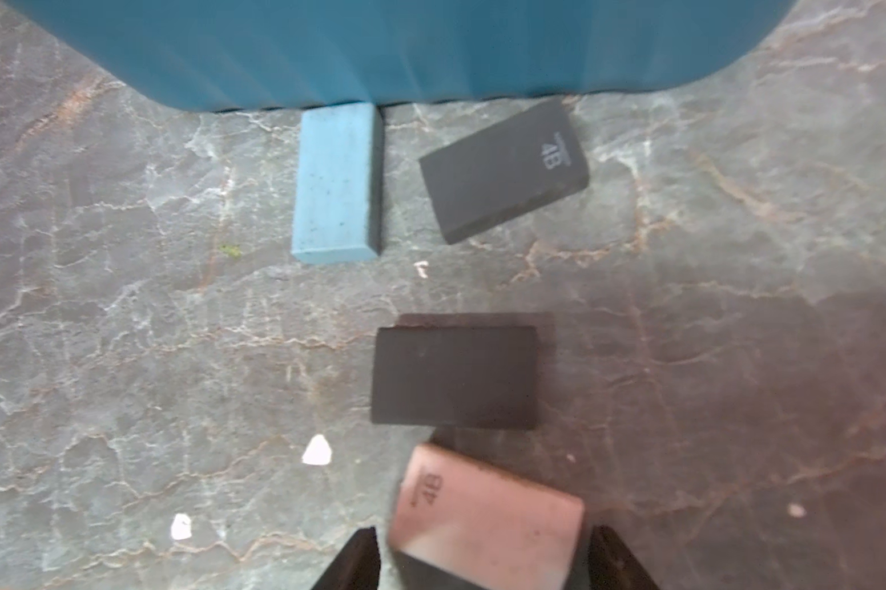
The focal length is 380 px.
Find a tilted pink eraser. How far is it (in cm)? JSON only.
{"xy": [484, 522], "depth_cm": 9.4}
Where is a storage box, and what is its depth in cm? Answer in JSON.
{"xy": [417, 53], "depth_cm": 9.8}
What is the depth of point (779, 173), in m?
0.10
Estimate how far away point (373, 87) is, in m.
0.11
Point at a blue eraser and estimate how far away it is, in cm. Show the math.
Position in the image: (336, 184)
Edges: (296, 182), (381, 184)
Size in pixels = sqrt((381 - 296)**2 + (184 - 182)**2) = 85 px
Physical size ~ 2.6 cm
Distance from the camera = focal length * physical size / size in pixels = 380 * 2.6 / 85 = 11.6 cm
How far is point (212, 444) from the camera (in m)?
0.12
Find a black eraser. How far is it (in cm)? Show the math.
Position in the image: (455, 376)
Edges: (373, 376), (536, 377)
Size in pixels = sqrt((536 - 373)**2 + (377 - 376)**2) = 163 px
Physical size ~ 4.4 cm
Distance from the camera = focal length * physical size / size in pixels = 380 * 4.4 / 163 = 10.3 cm
